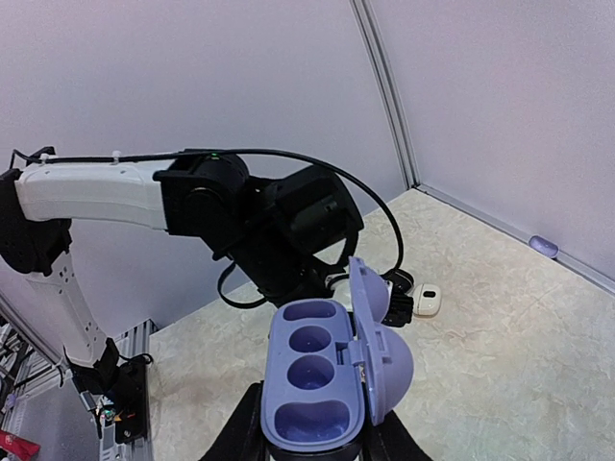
pixel 221,82 depth value	0.564 metres
camera proximity pixel 536,139 vs pixel 539,227	pixel 536,139
distance from pixel 539,227 to pixel 436,162	0.280 metres
depth difference (pixel 277,174 farther than pixel 520,101)	0.283 metres
pixel 405,334 depth from viewpoint	0.443 metres
depth of pixel 436,162	0.685 metres
